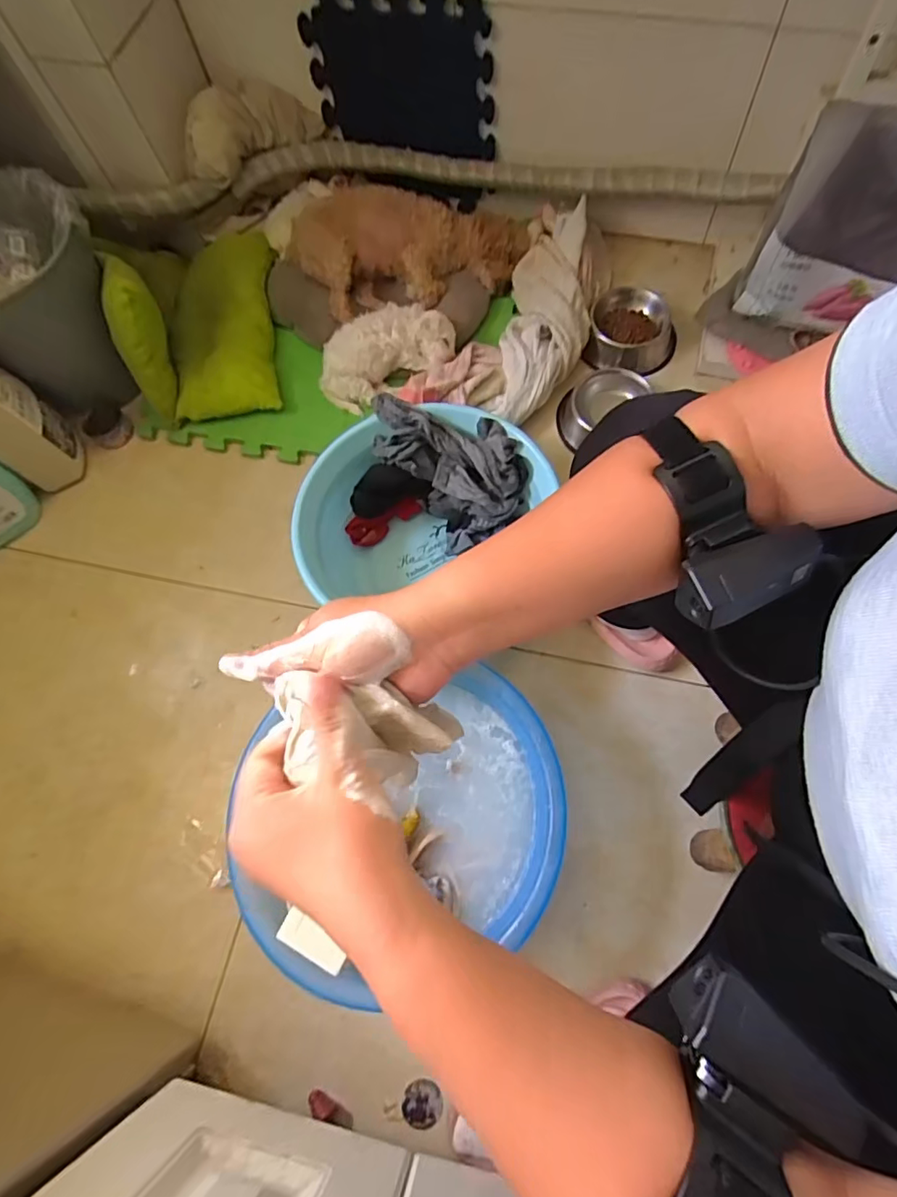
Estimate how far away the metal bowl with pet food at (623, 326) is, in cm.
94.4
